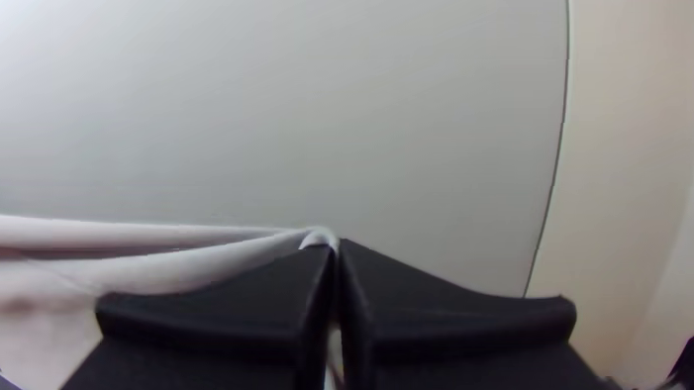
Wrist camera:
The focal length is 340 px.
Please compute the straight-line distance between the spot at (280, 11) and the spot at (593, 250). (in cm) Roughly is fine.
Answer: 86 centimeters
Less than 120 centimeters from the camera: is that where the spot at (593, 250) is? Answer yes or no.
Answer: yes
If I drew a straight line from the spot at (576, 197) to the spot at (164, 223), how long would it be, in cm? Roughly is fine.
Answer: 91 centimeters
How far is the spot at (373, 157) away from the spot at (491, 30), in cm? Roughly is fine.
Answer: 35 centimeters
How far away does the spot at (607, 201) sit from the point where this was shot, in cm? Roughly is fine.
Answer: 62 centimeters
